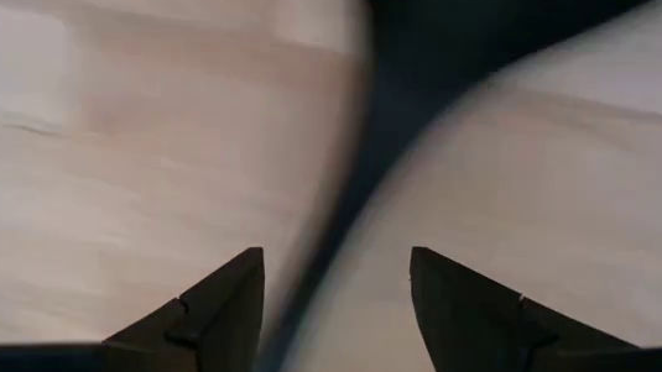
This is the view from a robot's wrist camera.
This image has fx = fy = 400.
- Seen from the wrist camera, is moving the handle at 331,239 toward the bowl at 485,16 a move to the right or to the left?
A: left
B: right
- B
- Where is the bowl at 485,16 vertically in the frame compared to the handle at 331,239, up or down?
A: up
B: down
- A
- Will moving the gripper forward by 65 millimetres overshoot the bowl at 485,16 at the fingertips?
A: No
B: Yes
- B
